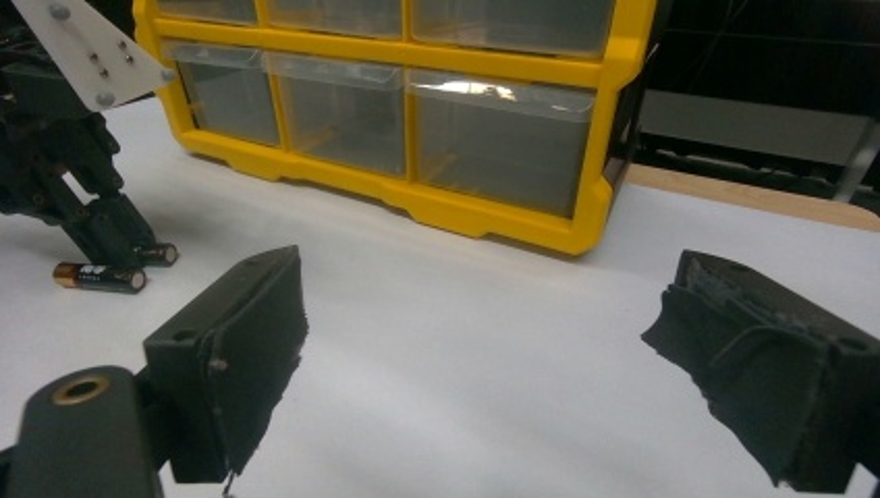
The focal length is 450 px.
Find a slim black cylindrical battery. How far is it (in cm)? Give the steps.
Location: (92, 277)
Edges: (54, 273), (143, 282)
Apparent size = √((143 - 54)² + (282 - 273)²) = 89 px
Physical size ≈ 5.2 cm
Distance = focal length × physical size / apparent size = 450 × 5.2 / 89 = 26.3 cm
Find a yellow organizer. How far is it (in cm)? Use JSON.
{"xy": [441, 106], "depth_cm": 28.9}
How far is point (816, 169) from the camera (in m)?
1.52
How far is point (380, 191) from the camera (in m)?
0.33
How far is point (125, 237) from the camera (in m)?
0.27
